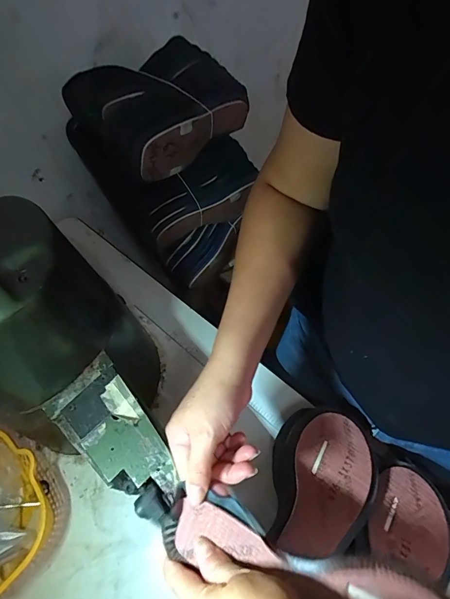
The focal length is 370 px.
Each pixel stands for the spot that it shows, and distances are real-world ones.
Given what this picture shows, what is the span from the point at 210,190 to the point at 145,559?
56.3 cm

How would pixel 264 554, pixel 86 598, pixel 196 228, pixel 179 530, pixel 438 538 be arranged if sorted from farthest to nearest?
1. pixel 196 228
2. pixel 86 598
3. pixel 438 538
4. pixel 179 530
5. pixel 264 554

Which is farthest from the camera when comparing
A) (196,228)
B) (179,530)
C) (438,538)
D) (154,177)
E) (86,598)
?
(196,228)

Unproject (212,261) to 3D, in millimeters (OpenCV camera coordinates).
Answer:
(-25, -76, 736)

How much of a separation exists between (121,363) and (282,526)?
1.057 feet

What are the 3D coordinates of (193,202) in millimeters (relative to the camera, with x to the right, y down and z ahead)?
(-56, -171, 646)

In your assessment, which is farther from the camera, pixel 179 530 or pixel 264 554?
pixel 179 530

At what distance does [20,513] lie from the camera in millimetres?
501

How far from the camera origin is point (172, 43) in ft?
2.15

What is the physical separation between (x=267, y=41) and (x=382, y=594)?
128.5cm

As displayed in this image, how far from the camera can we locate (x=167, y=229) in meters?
0.65

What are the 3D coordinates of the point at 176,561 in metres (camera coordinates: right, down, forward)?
(-0.040, 0.215, 0.301)

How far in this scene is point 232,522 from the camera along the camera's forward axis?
0.31 meters

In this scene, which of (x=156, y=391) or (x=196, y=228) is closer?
(x=156, y=391)

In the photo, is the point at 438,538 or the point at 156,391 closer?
the point at 438,538

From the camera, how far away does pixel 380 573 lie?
0.25 meters

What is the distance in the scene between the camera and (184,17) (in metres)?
0.83

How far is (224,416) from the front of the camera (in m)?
0.32

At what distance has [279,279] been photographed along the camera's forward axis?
0.38 meters

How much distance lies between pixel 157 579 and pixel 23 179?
2.343 feet

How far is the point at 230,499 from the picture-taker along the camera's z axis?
0.33 meters

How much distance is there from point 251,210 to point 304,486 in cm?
32.2

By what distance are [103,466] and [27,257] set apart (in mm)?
212
